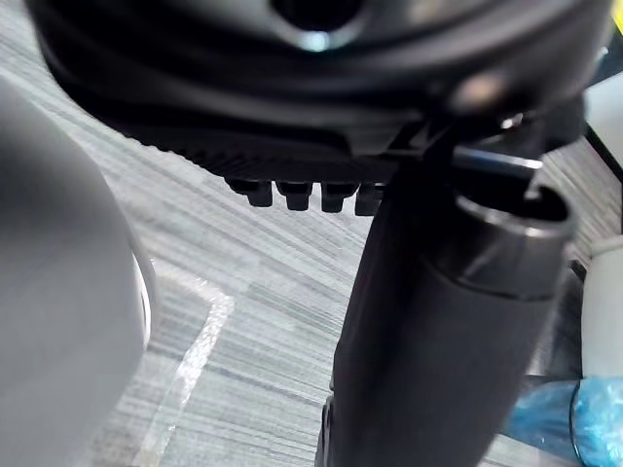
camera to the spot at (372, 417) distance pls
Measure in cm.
About 6.5 centimetres
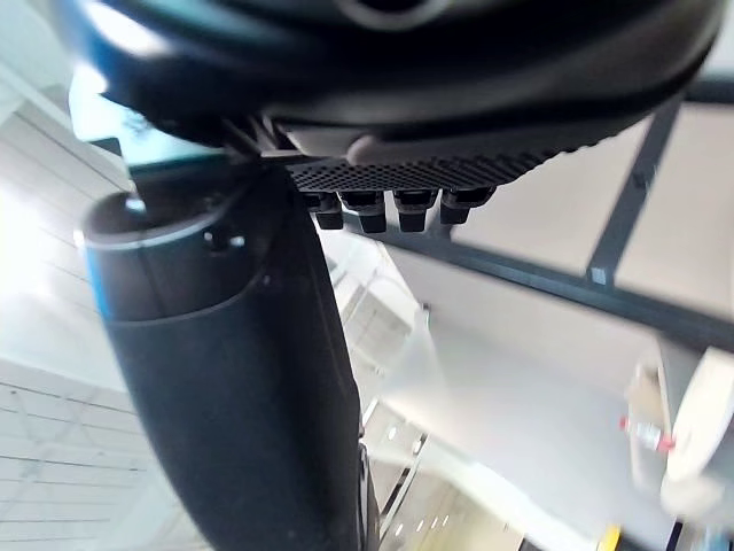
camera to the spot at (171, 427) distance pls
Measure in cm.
About 6.6 centimetres
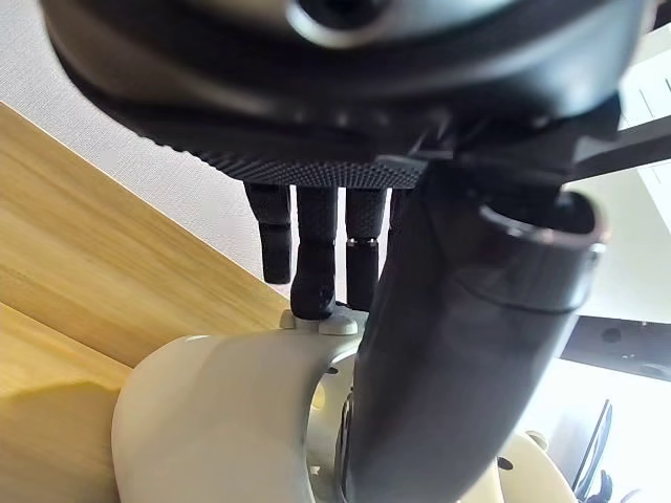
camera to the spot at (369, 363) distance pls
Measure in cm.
About 6.3 centimetres
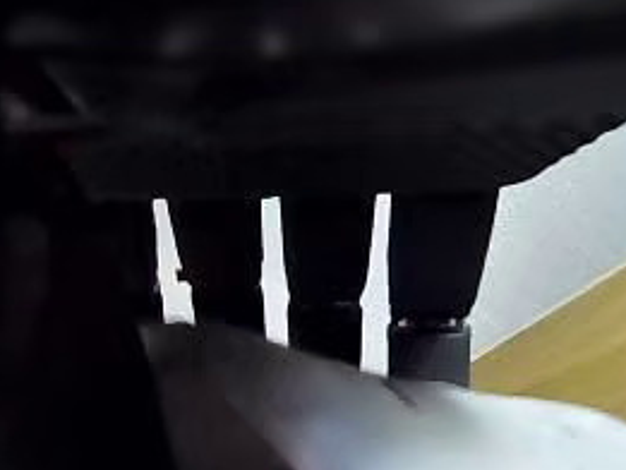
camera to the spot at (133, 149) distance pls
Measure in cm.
About 6.6 centimetres
